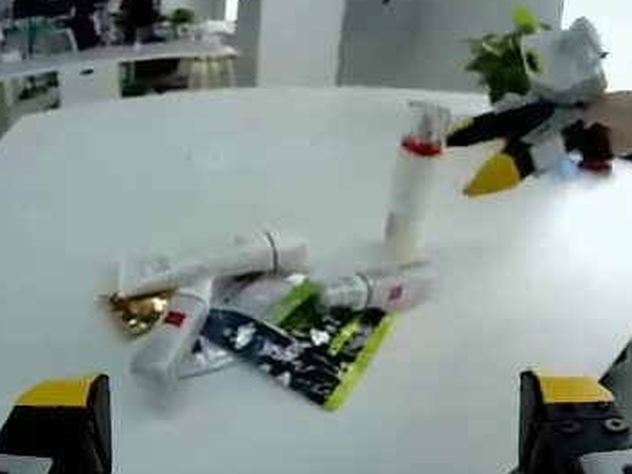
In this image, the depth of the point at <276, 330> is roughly 0.305 m.
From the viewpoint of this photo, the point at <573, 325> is 0.332 m away.
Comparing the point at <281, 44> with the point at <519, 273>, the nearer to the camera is the point at <519, 273>.
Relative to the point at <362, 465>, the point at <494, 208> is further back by 0.336 m.
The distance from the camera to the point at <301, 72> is 2.774 m.
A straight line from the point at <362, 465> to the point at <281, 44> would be 2.833 m long.
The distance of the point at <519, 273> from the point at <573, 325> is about 0.098 m.
